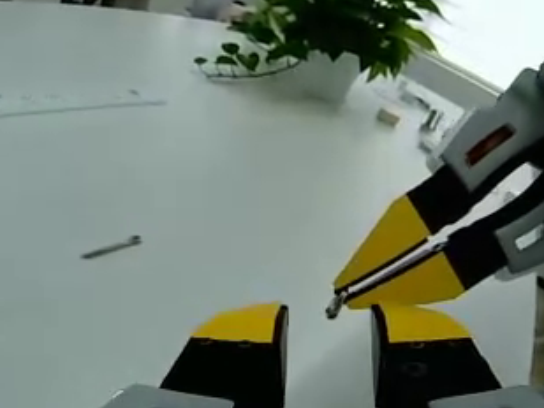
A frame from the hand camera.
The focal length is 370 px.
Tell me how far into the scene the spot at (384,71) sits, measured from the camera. around 88.0 cm
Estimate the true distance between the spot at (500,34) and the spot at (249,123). around 209.0 cm
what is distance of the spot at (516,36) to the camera around 173.7 cm
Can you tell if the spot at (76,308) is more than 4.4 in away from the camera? yes
